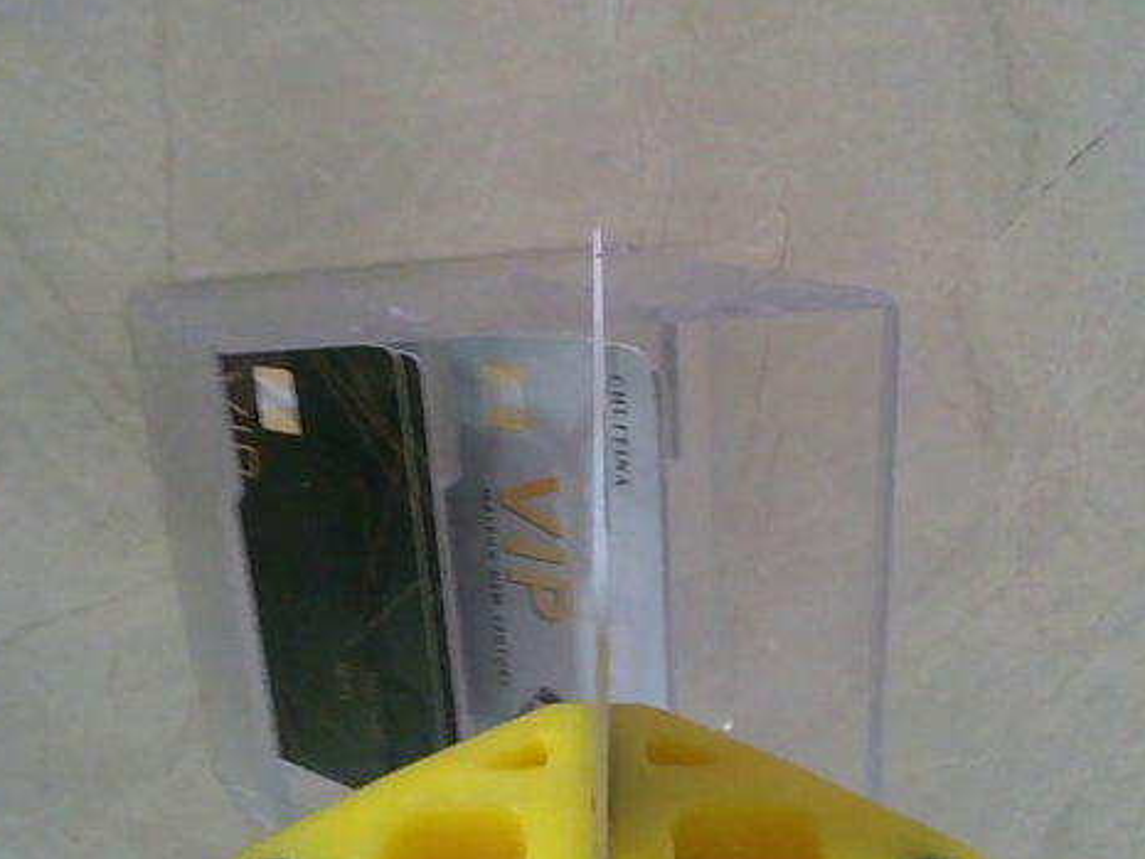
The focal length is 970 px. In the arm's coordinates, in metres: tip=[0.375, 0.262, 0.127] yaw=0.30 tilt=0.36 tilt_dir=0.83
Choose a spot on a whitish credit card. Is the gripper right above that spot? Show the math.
Whitish credit card: at (555, 670)
Spot straight below the gripper: (425, 429)
Error right in the image: about 0.015 m
Error up in the image: about -0.034 m
Image right, in the arm's axes = (cos(yaw), sin(yaw)) = (cos(0.30), sin(0.30)) = (0.955, 0.296)
Image up, in the arm's axes = (-sin(yaw), cos(yaw)) = (-0.296, 0.955)
Move = error right * image right + error up * image up = 0.015 * (0.955, 0.296) + (-0.034) * (-0.296, 0.955) = (0.024, -0.028) m
New position = tip + move = (0.375, 0.262) + (0.024, -0.028) = (0.399, 0.234) m
Distance to move = sqrt(0.024^2 + (-0.028)^2) = 0.037 m
Lined up (within 0.02 m)? 0.037 >= 0.02, so no
